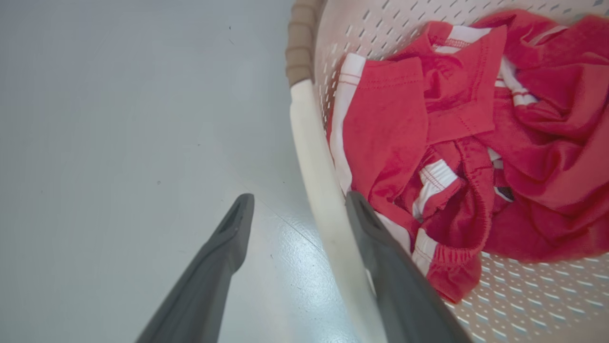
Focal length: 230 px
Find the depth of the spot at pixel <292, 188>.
189mm

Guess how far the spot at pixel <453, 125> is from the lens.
160mm

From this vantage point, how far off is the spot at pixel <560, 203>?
147mm

